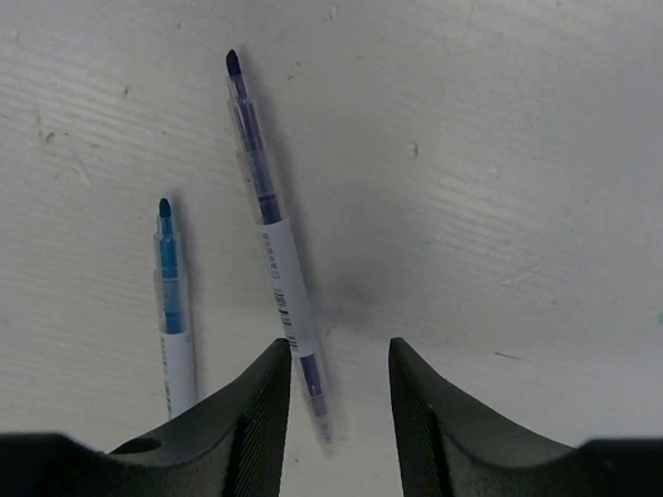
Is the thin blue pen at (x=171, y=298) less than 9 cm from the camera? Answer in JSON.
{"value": false}
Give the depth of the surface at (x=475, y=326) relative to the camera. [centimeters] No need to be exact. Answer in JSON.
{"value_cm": 17}
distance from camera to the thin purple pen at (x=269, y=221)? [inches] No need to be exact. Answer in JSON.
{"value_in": 6}
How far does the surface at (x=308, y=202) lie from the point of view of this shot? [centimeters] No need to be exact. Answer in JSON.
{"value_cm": 15}
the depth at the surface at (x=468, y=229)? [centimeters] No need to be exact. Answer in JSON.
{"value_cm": 15}
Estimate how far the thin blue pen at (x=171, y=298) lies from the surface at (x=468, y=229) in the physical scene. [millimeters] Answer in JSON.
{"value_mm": 95}
